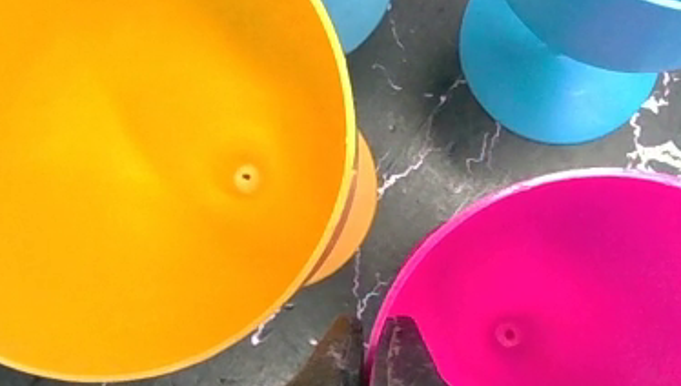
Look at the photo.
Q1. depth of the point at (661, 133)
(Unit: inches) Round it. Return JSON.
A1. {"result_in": 11}

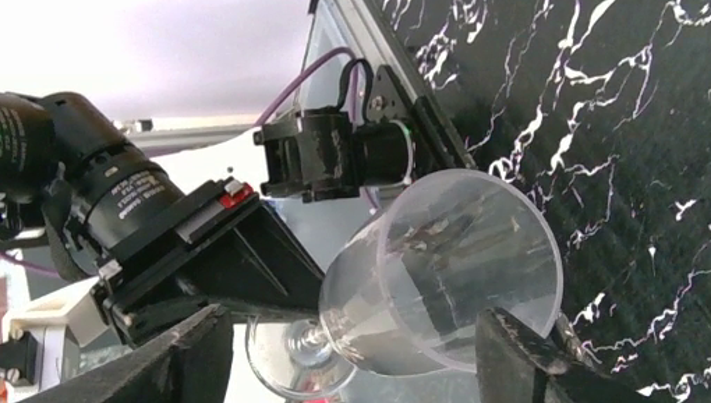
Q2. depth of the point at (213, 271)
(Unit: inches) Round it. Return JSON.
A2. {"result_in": 13}

